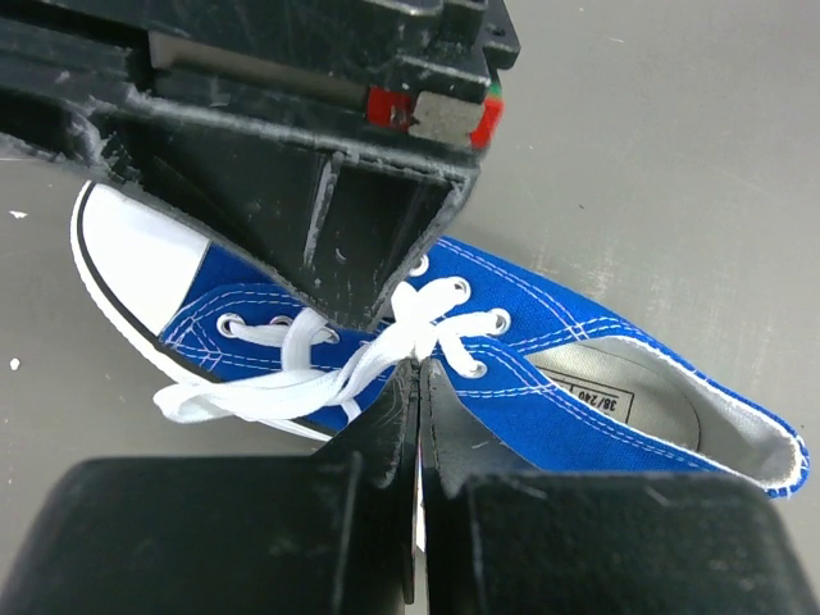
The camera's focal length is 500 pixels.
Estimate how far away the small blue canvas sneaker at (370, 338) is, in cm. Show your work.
True size ≈ 21.6 cm
Edge pixels: (91, 296), (741, 396)
Size in pixels = √((741 − 91)² + (396 − 296)²) = 658 px
Distance = focal length × true size / size in pixels = 500 × 21.6 / 658 = 16.4 cm
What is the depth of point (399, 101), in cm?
6.9
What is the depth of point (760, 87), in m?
0.252
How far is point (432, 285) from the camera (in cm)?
14.7
